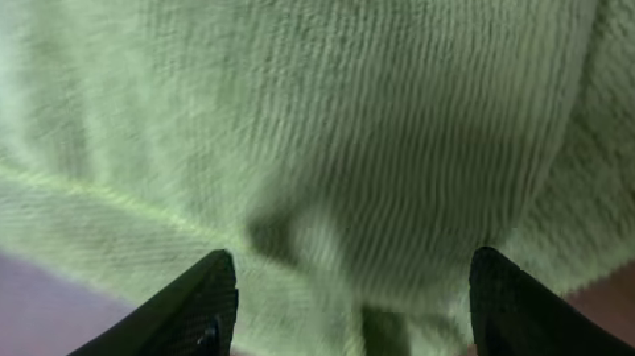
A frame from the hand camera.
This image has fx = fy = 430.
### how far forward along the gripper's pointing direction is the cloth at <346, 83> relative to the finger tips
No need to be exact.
2 centimetres

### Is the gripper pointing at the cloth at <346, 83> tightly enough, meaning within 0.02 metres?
No

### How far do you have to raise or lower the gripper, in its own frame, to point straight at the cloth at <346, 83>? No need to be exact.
4 centimetres up

